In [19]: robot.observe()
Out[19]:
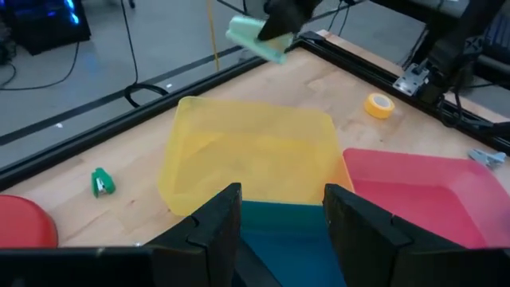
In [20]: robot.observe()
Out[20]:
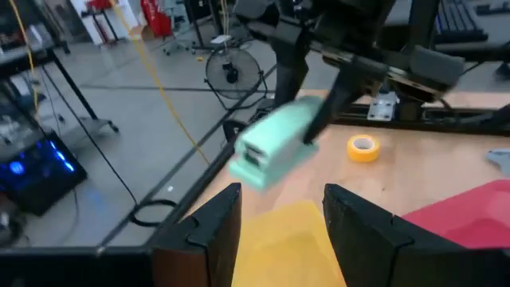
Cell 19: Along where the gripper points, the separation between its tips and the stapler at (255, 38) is 395 mm.
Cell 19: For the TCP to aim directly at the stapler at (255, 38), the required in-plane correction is 15 mm to the left and 78 mm up.
